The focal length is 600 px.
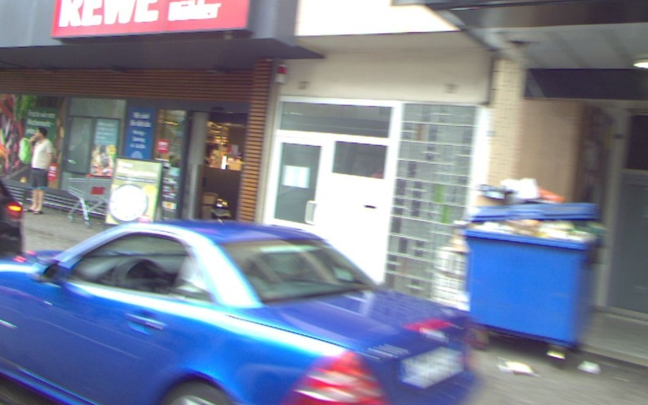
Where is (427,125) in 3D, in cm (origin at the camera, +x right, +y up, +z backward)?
(140, 99, -792)

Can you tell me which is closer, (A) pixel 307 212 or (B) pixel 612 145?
(B) pixel 612 145

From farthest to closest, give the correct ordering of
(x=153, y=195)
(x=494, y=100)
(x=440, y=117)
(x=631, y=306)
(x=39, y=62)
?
(x=39, y=62) → (x=153, y=195) → (x=631, y=306) → (x=440, y=117) → (x=494, y=100)

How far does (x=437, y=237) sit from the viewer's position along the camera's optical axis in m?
8.71

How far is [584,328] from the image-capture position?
584cm

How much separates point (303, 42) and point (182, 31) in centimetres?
175

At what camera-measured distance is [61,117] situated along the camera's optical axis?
14.4 metres

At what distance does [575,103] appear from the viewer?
249 inches

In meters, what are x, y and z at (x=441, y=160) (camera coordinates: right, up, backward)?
(1.58, 0.54, -7.90)

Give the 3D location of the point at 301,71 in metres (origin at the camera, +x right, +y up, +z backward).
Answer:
(-0.33, 1.93, -9.27)

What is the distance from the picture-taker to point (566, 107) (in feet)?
20.9

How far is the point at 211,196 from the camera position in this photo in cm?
1318

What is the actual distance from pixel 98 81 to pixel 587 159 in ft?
34.4

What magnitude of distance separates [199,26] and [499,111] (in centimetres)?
436

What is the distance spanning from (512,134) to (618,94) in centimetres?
121

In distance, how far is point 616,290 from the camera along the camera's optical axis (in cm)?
870

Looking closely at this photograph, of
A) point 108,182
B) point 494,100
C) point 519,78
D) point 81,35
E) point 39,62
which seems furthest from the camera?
point 39,62

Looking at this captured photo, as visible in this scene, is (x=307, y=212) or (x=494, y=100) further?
(x=307, y=212)

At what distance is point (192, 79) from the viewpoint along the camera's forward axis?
1164cm

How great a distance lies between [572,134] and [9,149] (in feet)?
46.4

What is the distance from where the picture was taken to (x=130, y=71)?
12776 millimetres

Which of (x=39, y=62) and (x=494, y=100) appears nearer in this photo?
(x=494, y=100)

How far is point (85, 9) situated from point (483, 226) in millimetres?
7846
